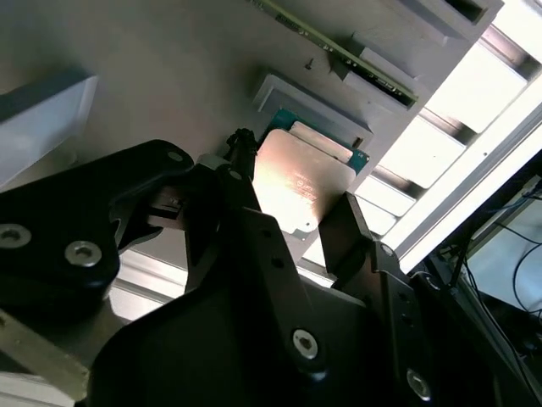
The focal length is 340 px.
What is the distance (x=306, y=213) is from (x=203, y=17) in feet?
0.315

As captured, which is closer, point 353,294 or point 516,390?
point 516,390

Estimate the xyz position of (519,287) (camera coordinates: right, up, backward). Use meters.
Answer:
(0.938, -0.324, -1.246)

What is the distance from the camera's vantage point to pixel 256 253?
0.081m

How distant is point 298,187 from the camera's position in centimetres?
14.9

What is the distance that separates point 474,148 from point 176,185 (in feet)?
0.528

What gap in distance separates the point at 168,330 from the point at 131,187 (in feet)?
0.138

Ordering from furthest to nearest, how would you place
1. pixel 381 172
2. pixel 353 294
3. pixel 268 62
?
pixel 381 172
pixel 268 62
pixel 353 294

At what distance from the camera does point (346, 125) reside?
6.12 inches

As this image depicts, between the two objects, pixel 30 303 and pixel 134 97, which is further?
pixel 134 97

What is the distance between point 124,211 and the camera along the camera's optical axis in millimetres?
91

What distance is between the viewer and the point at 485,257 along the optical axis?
115.4cm

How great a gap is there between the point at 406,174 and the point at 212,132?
4.34 inches

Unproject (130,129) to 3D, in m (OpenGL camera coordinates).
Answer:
(-0.070, 0.036, -0.167)

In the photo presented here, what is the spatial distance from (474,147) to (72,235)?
0.634 feet

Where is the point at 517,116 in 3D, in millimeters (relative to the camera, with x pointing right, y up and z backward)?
(129, 44, -172)

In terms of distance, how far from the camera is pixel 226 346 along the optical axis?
0.066m

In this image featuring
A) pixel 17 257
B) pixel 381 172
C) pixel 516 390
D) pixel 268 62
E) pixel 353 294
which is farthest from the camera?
pixel 381 172

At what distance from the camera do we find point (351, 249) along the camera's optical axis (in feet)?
0.445

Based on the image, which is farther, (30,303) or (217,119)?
(217,119)

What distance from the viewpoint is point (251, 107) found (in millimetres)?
162

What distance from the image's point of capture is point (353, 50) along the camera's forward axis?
0.143m

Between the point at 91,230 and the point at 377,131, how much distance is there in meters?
0.139
